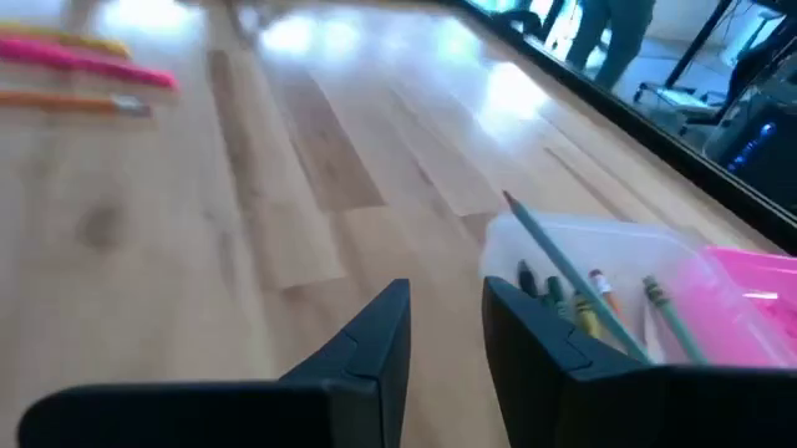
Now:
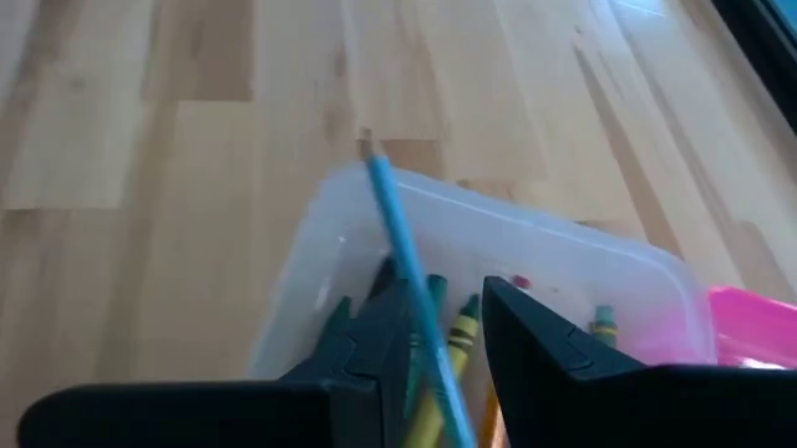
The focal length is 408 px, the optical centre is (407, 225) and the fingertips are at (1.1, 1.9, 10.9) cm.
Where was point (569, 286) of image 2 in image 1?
[624, 269]
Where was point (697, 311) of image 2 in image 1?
[708, 263]
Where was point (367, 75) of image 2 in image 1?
[442, 179]
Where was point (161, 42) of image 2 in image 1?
[313, 178]
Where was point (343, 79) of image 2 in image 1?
[432, 184]
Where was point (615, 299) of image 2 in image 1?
[654, 267]
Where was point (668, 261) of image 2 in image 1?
[677, 236]
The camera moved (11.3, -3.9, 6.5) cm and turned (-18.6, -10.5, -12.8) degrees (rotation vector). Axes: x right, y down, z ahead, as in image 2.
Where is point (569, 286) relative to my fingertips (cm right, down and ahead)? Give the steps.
Same point in image 1: (624, 269)
Lens distortion: small
With the camera's turn undone = (624, 269) rotated by (18.6, 10.5, 12.8) degrees = (728, 196)
Shift in x = 728 − 569 = 159 px
Pixels from centre = 728 − 407 = 321 px
Depth = (focal length × move right − pixels from centre × move ahead) ÷ shift = (408 × 11.3 − 321 × 6.5) ÷ 159 = (4610.4 − 2086.5) ÷ 159 = 2523.9 ÷ 159 = 15.9 cm
Right of the camera = (x − centre x) × depth ÷ focal length = (569 − 407) × 15.9 ÷ 408 = 6.3 cm
Down from the camera = (y − centre y) × depth ÷ focal length = (286 − 225) × 15.9 ÷ 408 = 2.4 cm
From the fingertips = (right, down, depth) − fingertips = (6.3, 2.4, 15.9) − (1.1, 1.9, 10.9) = (5.2, 0.5, 5.0) cm
Between the fingers? no
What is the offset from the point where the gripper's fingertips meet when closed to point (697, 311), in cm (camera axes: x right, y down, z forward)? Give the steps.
Same point in image 1: (708, 263)
Lens distortion: small
With the camera's turn undone = (708, 263) rotated by (18.6, 10.5, 12.8) degrees = (836, 212)
Shift in x = 836 − 697 = 139 px
Pixels from centre = 836 − 407 = 429 px
Depth = (focal length × move right − pixels from centre × move ahead) ÷ shift = (408 × 11.3 − 429 × 6.5) ÷ 139 = (4610.4 − 2788.5) ÷ 139 = 1821.9 ÷ 139 = 13.1 cm
Right of the camera ≈ 9.5 cm
Down from the camera ≈ 2.8 cm
From the fingertips = (right, down, depth) − fingertips = (9.5, 2.8, 13.1) − (1.1, 1.9, 10.9) = (8.4, 0.9, 2.2) cm
Between the fingers? no
